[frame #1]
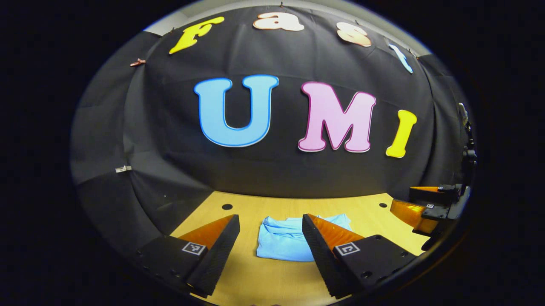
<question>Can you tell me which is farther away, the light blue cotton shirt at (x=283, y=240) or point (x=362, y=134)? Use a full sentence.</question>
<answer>Of the light blue cotton shirt at (x=283, y=240) and point (x=362, y=134), the one with the larger depth is point (x=362, y=134).</answer>
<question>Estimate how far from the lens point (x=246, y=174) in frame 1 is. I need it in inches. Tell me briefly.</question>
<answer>The depth of point (x=246, y=174) in frame 1 is 24.6 inches.</answer>
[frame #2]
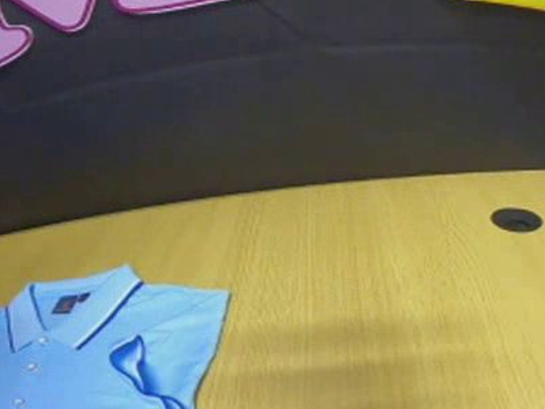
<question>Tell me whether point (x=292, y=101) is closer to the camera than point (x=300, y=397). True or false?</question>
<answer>false</answer>
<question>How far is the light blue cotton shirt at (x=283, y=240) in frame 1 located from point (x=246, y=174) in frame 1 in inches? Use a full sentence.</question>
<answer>distance from the light blue cotton shirt at (x=283, y=240) in frame 1 to point (x=246, y=174) in frame 1 is roughly 14.5 inches</answer>
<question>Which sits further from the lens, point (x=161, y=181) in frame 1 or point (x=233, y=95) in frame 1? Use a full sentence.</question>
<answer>Between point (x=233, y=95) in frame 1 and point (x=161, y=181) in frame 1, the object deeper in the scene is point (x=161, y=181) in frame 1.</answer>
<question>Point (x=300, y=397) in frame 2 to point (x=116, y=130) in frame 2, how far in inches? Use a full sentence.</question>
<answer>As the crow flies, point (x=300, y=397) in frame 2 to point (x=116, y=130) in frame 2 is 16.4 inches.</answer>
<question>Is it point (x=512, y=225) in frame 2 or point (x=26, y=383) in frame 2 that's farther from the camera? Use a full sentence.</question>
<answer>Checking point (x=512, y=225) in frame 2 against point (x=26, y=383) in frame 2, the farther from the camera turns out to be point (x=512, y=225) in frame 2.</answer>
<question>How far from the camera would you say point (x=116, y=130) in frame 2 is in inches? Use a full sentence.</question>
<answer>The range from the camera to point (x=116, y=130) in frame 2 is 19.3 inches.</answer>
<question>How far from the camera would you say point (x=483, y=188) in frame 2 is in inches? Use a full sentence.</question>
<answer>The image puts point (x=483, y=188) in frame 2 at a depth of 18.9 inches.</answer>
